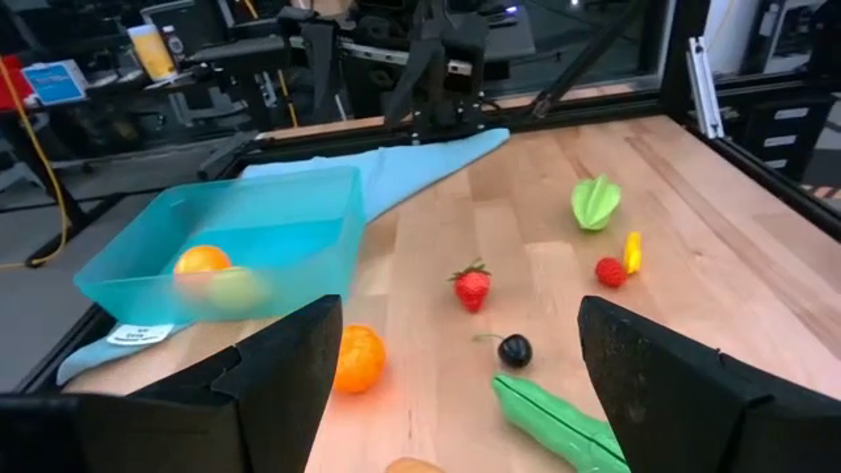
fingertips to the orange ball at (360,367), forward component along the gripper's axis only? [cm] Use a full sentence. The forward offset of the orange ball at (360,367) from the gripper's fingertips along the gripper's pointing direction is 16.1 cm.
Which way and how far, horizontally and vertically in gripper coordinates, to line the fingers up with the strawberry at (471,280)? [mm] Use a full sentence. The alignment correction needed for the strawberry at (471,280) in the gripper's own frame is 30 mm right and 104 mm down.
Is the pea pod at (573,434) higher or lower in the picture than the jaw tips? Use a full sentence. The pea pod at (573,434) is lower in the picture.
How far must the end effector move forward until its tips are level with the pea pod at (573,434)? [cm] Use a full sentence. The remaining forward travel before the fingers are even with the pea pod at (573,434) is 9.8 cm.
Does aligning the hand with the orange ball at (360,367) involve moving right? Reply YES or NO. NO
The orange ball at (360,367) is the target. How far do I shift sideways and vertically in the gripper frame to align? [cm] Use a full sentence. The sideways and vertical offset from the gripper's axis to the orange ball at (360,367) is 5.7 cm left and 13.5 cm down.
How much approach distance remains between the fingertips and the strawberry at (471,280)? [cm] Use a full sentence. The approach depth from the fingertips to the strawberry at (471,280) is about 24.2 cm.
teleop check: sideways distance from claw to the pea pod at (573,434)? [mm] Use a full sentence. Seen from the wrist camera, the pea pod at (573,434) is offset from the fingertips by 77 mm right.
